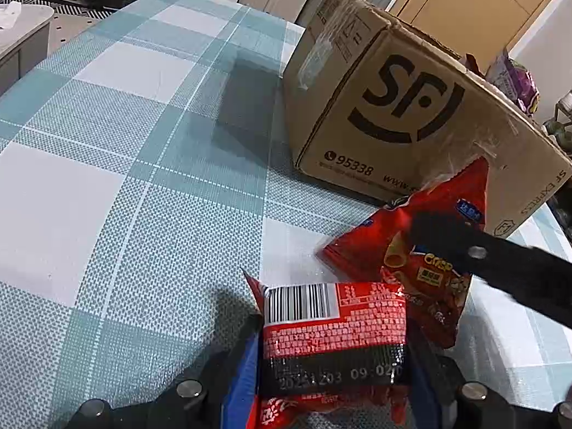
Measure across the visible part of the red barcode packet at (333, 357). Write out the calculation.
Real size ≈ 4.5 cm
Edges: (262, 357), (403, 358)
Size in pixels = √((403 - 262)² + (358 - 357)²) = 141 px
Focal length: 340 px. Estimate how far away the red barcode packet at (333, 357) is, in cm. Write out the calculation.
Depth = focal length · real size / size in pixels = 340 · 4.5 / 141 = 10.9 cm
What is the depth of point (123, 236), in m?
0.119
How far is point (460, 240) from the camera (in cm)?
13.7
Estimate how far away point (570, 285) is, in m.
0.109
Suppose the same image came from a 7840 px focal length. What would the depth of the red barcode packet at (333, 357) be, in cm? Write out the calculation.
Depth = focal length · real size / size in pixels = 7840 · 4.5 / 141 = 250.2 cm
